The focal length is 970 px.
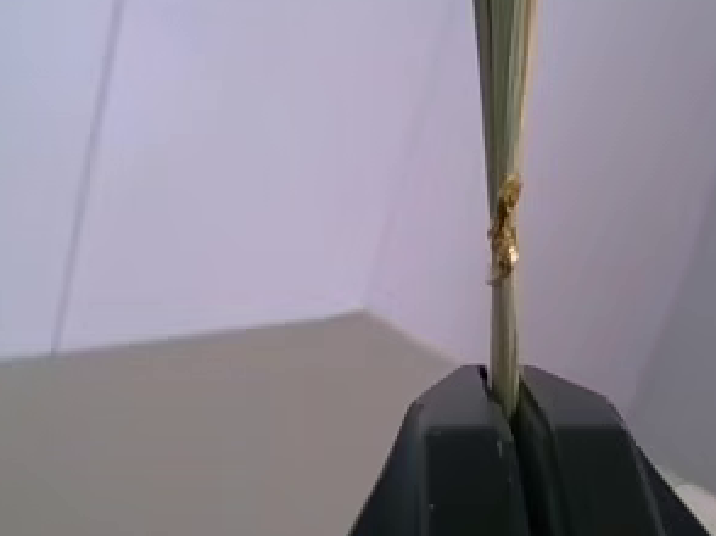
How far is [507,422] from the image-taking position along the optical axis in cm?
8.1

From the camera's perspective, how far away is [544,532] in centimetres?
6.8

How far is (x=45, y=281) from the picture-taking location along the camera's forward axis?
0.74 m

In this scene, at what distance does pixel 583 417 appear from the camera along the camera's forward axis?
7.6 centimetres

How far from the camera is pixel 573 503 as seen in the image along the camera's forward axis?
67 mm

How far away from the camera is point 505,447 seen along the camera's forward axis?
73mm

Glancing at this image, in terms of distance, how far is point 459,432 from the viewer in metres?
0.07

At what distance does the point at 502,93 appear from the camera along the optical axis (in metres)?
0.09

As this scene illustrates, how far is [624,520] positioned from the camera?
0.07m
